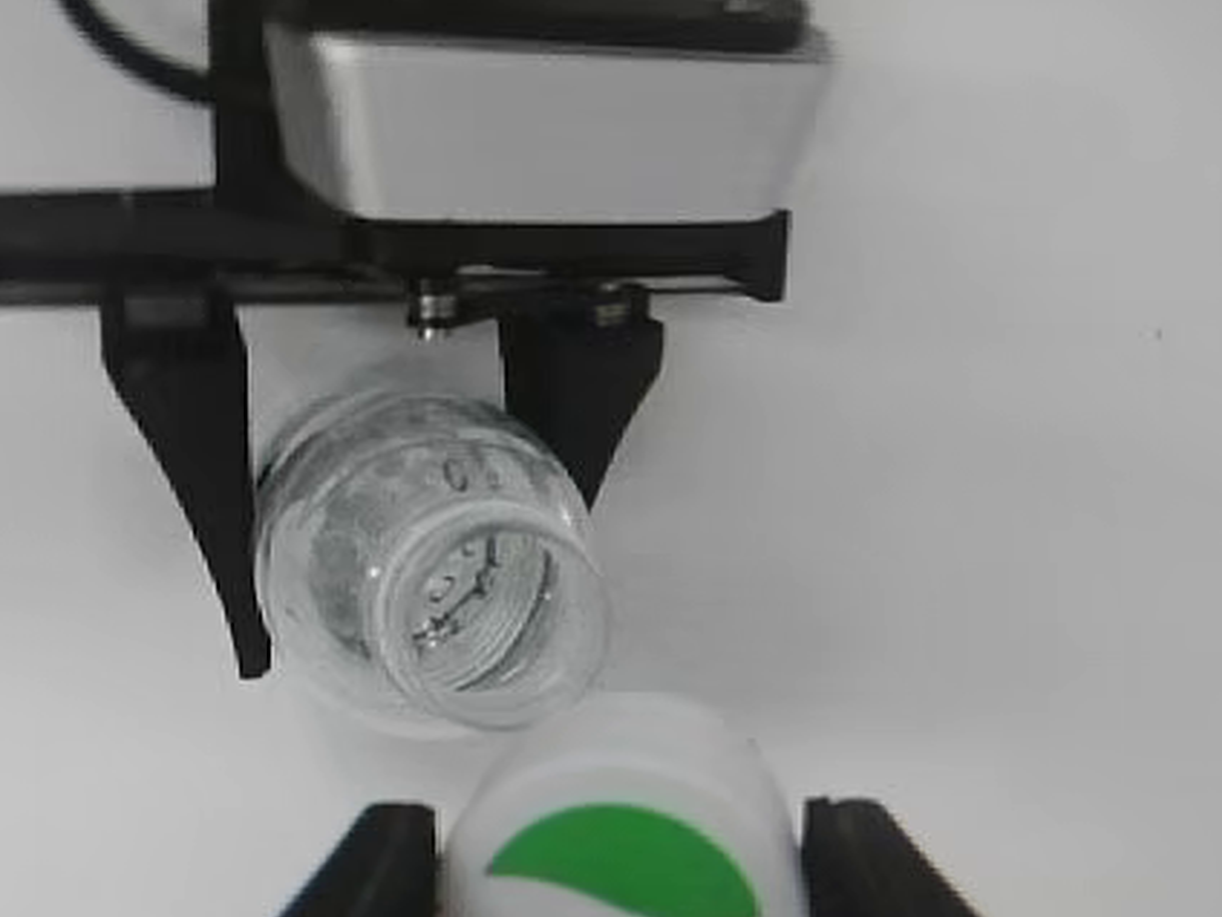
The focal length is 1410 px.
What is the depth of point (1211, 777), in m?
0.426
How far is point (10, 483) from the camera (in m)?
0.330
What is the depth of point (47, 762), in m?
0.340
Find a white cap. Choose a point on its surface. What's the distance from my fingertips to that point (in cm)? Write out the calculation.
Where the fingertips would meet: pixel (624, 911), depth ≈ 12.1 cm
White cap: pixel (621, 883), depth ≈ 10.9 cm
Forward = object depth - fingertip depth = 10.9 - 12.1 = -1.2 cm
Right of the fingertips ≈ 0.0 cm
Down from the fingertips ≈ -0.5 cm
Distance = √(forward² + right² + down²) = √((-1.2)² + 0.0² + (-0.5)²) = 1.3 cm
